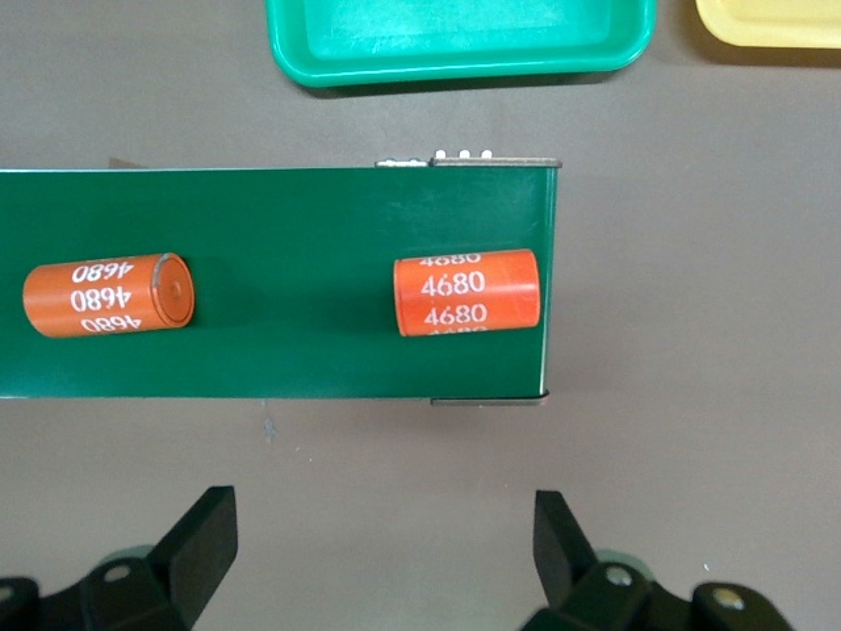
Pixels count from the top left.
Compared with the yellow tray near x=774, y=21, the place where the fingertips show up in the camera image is lower.
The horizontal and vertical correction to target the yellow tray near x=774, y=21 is 24.6 centimeters right and 23.5 centimeters up.
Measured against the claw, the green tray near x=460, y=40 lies right.
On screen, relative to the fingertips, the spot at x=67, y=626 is lower.
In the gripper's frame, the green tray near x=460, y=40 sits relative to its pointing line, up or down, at 22.9 centimeters up.
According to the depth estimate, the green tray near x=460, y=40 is 35.0 centimeters from the camera.
